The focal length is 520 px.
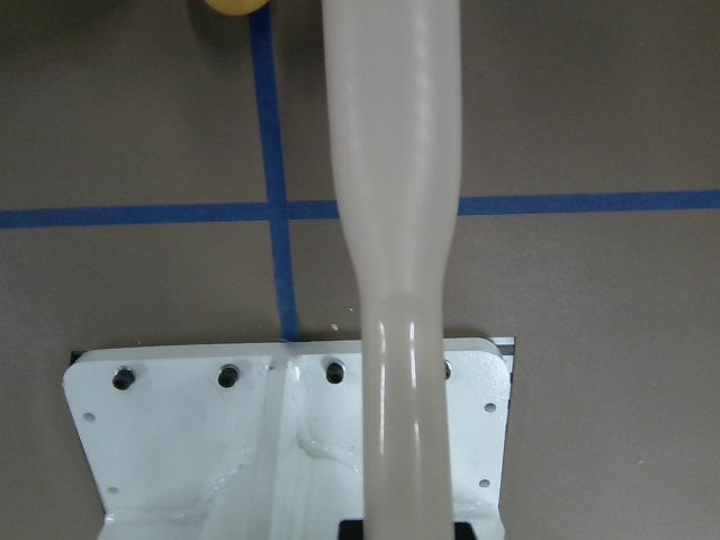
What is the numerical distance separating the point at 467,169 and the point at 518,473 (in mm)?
206

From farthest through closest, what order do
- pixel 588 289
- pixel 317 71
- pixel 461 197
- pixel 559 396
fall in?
pixel 559 396, pixel 588 289, pixel 461 197, pixel 317 71

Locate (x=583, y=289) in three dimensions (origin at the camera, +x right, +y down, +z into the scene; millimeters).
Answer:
(123, 12, 287)

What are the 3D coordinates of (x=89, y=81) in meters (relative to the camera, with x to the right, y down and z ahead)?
(-0.128, -0.088, 0.245)

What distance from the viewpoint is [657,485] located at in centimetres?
34.4

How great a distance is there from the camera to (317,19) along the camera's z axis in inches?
9.22

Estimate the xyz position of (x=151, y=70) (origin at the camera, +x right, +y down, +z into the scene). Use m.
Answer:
(-0.098, -0.093, 0.243)

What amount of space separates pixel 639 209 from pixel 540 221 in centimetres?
5.1

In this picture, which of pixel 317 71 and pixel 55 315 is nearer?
pixel 317 71

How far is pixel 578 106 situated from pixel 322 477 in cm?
24.6

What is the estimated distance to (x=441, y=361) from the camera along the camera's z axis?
13.4 cm

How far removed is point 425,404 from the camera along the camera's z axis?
12.9 cm

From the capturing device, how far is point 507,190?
265mm

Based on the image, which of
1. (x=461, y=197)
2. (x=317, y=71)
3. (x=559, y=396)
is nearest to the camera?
(x=317, y=71)

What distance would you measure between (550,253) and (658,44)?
10.9 centimetres

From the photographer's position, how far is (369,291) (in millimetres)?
135

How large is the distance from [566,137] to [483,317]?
105 millimetres

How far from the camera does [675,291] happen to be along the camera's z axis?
0.945 ft

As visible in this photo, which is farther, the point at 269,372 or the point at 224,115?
the point at 269,372

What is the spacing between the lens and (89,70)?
0.796 ft

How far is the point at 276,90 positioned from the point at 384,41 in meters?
0.124

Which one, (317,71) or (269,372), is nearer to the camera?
(317,71)

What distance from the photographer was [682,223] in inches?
10.71
